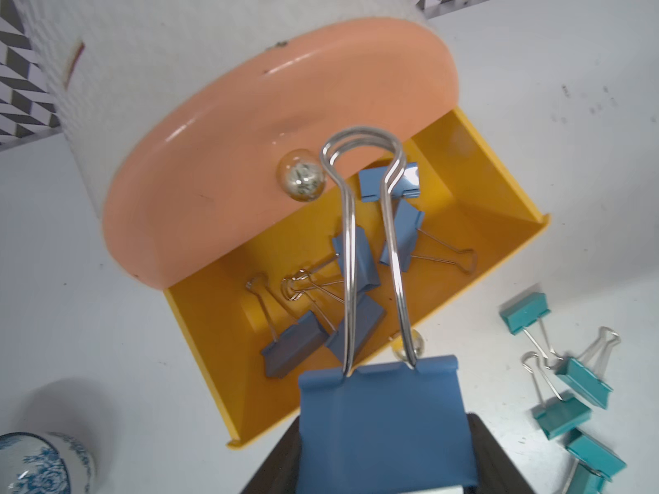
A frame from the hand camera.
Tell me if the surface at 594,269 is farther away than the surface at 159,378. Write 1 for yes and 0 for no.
0
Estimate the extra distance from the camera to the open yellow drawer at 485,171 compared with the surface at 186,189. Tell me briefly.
Something like 4.9cm.
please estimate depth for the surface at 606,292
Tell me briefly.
About 27.4cm.
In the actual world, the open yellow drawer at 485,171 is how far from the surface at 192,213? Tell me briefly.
approx 18.4cm
